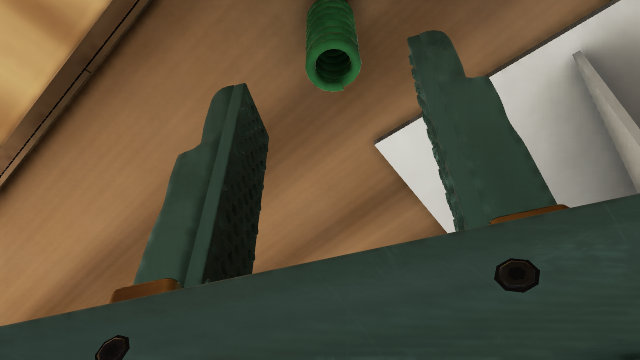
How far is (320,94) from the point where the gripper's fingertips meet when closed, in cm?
6.3

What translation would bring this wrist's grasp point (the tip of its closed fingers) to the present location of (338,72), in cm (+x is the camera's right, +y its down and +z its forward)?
(0.2, -0.9, 2.1)

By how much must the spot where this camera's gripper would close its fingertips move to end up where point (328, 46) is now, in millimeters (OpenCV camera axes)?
(-1, -14, 7)

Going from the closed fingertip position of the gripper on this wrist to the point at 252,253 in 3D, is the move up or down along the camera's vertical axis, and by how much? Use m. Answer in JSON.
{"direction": "down", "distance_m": 0.042}

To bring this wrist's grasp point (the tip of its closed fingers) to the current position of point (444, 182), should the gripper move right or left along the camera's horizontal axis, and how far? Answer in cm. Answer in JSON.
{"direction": "right", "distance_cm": 2.2}

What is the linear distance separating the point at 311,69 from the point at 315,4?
0.121 feet

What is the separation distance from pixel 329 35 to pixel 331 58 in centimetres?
2.0

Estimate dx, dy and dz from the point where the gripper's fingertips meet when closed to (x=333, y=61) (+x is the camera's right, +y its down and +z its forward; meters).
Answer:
(0.001, -0.015, 0.030)

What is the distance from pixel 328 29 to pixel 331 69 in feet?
0.050

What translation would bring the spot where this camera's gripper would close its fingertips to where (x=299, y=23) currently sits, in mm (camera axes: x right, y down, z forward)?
(-11, -32, 43)

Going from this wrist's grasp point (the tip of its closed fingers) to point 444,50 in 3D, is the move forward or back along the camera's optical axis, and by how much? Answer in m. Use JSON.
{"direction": "back", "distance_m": 0.023}

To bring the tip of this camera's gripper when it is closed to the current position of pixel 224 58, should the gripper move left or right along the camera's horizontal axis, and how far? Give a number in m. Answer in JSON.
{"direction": "left", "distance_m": 0.040}

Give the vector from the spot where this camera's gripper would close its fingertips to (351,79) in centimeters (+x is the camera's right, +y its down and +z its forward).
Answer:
(0.6, -0.6, 1.5)

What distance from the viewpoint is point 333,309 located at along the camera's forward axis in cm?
6.2

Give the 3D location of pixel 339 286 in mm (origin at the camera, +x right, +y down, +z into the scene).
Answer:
(2, 13, 65)

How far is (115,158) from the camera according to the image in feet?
0.759

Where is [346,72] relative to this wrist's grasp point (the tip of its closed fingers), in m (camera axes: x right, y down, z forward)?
(0.005, -0.009, 0.020)

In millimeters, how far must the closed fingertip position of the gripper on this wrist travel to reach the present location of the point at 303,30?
55

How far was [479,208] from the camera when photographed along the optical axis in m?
0.086

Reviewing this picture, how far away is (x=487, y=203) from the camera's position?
0.278 ft
